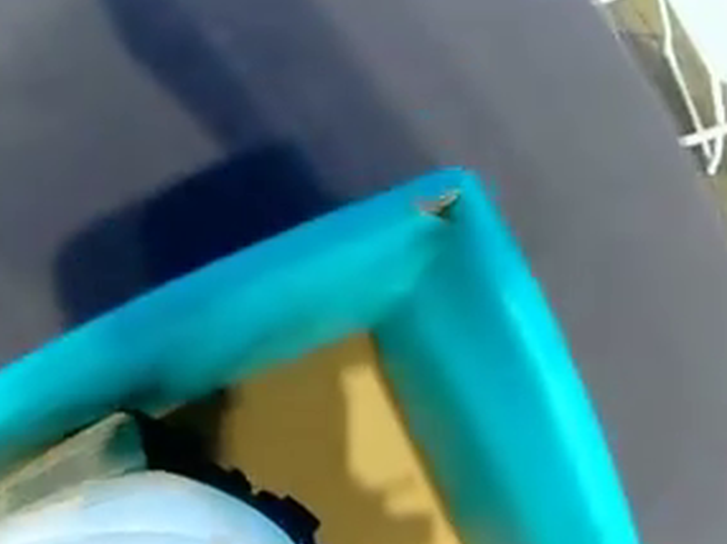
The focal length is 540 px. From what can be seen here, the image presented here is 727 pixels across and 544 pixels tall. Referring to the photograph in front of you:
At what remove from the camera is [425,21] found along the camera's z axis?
0.279 meters

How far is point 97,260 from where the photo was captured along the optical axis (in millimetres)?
226

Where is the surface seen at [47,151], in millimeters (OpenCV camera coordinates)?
(-156, -68, 234)

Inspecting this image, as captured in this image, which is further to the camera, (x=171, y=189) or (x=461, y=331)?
(x=171, y=189)

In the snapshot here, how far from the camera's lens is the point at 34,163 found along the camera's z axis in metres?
0.232

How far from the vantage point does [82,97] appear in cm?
24.3

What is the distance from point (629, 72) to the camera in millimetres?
297

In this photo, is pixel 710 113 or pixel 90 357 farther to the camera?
pixel 710 113

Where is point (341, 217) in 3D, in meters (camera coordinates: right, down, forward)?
(-0.004, -0.010, 0.097)

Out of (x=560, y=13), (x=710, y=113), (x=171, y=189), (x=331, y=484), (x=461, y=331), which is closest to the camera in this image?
(x=461, y=331)

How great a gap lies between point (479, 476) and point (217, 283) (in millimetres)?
110

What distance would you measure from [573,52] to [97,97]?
0.876ft

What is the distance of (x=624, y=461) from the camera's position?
0.241 metres

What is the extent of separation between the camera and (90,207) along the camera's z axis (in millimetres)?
231

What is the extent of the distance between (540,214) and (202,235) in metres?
0.163

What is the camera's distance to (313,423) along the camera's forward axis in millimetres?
218

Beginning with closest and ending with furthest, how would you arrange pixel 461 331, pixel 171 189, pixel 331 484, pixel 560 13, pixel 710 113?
pixel 461 331
pixel 331 484
pixel 171 189
pixel 560 13
pixel 710 113

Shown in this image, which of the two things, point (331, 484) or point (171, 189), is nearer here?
point (331, 484)

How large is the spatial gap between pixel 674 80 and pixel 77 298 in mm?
1597

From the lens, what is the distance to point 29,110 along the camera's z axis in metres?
0.238

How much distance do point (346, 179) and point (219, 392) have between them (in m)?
0.113

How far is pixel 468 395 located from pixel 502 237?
0.181ft

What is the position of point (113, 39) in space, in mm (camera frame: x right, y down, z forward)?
(-131, -133, 253)
